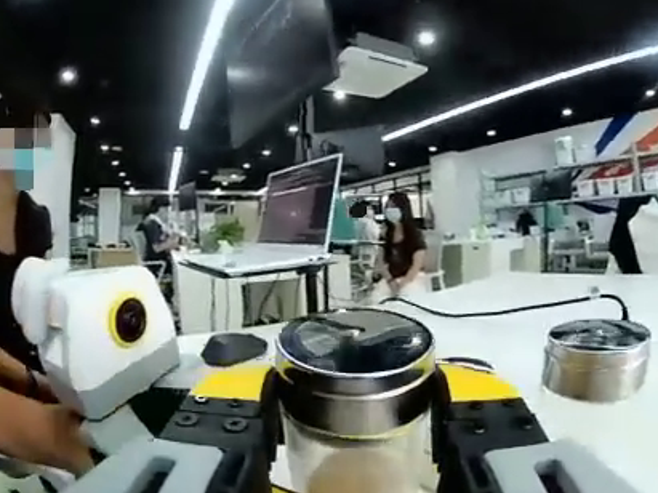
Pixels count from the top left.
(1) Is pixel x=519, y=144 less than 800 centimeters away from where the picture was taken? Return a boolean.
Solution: true
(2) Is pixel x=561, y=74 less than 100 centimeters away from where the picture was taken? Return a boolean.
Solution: false
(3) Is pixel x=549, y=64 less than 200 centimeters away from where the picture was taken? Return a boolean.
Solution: false
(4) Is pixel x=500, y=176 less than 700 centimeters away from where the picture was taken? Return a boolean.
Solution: true
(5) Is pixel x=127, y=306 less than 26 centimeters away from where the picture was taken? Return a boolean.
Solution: true
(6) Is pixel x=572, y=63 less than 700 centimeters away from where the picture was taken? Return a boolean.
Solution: true
